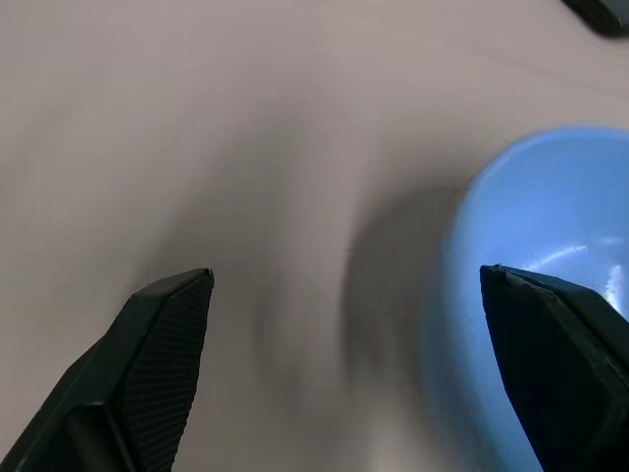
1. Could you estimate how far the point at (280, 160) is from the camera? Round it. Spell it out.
Seventeen centimetres
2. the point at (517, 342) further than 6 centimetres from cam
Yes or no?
Yes
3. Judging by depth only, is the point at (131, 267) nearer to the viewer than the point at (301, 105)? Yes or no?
Yes
